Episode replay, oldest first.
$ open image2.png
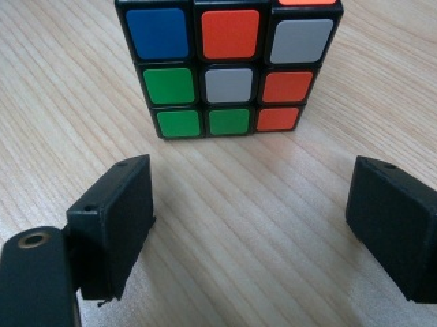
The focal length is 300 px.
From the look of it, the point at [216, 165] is 4.5 inches from the camera.
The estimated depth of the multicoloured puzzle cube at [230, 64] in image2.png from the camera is 3.1 inches.
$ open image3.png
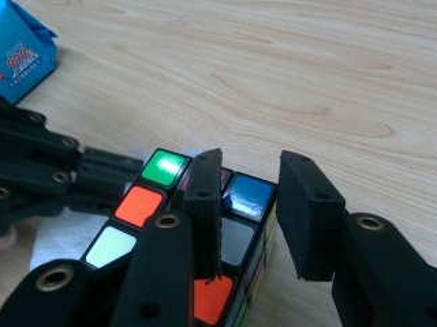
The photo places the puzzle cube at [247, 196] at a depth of 3.6 inches.
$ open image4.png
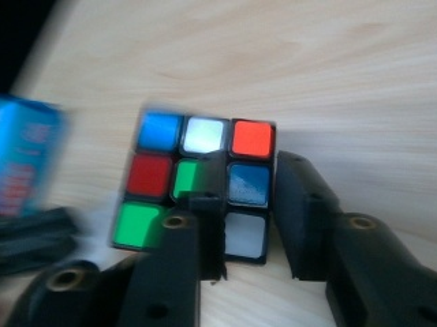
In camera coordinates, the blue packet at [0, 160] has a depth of 11.7 inches.
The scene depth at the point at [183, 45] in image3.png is 10.8 inches.
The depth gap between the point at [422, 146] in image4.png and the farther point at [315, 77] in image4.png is 1.8 inches.
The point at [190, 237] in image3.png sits 2.5 inches from the camera.
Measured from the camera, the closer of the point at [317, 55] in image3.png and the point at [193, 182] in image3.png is the point at [193, 182] in image3.png.
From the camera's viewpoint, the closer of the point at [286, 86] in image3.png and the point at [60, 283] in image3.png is the point at [60, 283] in image3.png.
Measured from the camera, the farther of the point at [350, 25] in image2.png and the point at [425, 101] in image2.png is the point at [350, 25] in image2.png.
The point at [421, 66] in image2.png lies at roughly 5.5 inches from the camera.
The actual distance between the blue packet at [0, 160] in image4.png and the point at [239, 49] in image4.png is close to 10.3 inches.
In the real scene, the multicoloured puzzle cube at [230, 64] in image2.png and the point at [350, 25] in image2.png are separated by 4.3 inches, point to point.
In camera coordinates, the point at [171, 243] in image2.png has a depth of 3.9 inches.
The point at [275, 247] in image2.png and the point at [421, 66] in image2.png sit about 4.5 inches from each other.
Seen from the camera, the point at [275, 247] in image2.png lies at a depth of 3.9 inches.
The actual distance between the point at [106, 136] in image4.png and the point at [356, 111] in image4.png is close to 8.9 inches.
